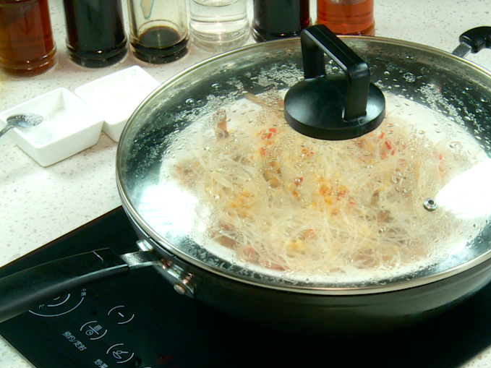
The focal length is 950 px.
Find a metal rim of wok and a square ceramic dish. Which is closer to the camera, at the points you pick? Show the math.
Metal rim of wok: pixel (333, 290), depth ≈ 60.8 cm
Square ceramic dish: pixel (117, 97), depth ≈ 91.0 cm
Comparison: 60.8 < 91.0
Closer: metal rim of wok
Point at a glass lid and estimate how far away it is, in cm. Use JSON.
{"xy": [334, 189], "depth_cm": 66.2}
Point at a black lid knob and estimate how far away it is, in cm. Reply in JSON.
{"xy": [333, 91], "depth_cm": 67.5}
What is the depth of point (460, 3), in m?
1.112
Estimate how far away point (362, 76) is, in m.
0.634
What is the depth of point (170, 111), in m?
0.730
